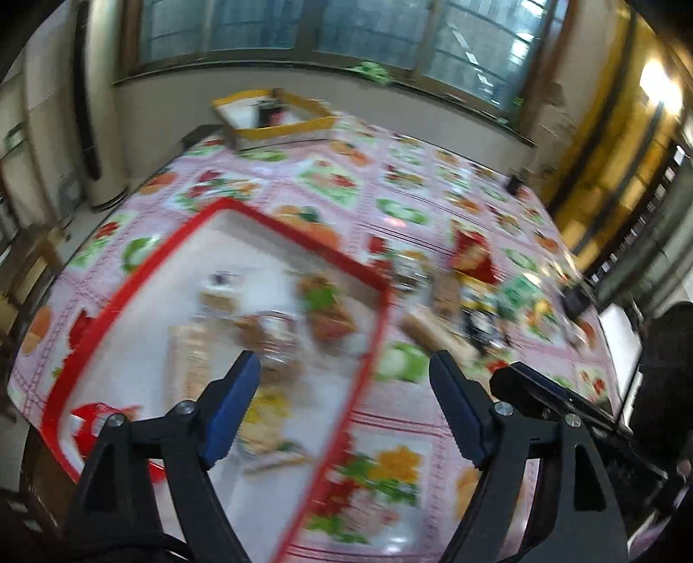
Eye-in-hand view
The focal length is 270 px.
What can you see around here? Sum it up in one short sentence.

I can see a patterned tablecloth, a large tray, a smaller box, assorted packaged items, windows and black gripper fingers.

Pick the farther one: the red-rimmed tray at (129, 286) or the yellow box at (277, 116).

yellow box

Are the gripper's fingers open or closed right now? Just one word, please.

Open

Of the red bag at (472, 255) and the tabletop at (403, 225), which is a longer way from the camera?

tabletop

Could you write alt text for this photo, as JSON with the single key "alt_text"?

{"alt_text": "Black gripper fingers above a table with a fruit-and-flower tablecloth, a red-rimmed white tray and scattered packaged items."}

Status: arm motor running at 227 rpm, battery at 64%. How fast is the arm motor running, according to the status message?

The arm motor is running at 227 rpm.

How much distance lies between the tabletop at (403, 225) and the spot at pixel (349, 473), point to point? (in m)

0.319

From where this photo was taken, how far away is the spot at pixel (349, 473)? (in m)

0.164

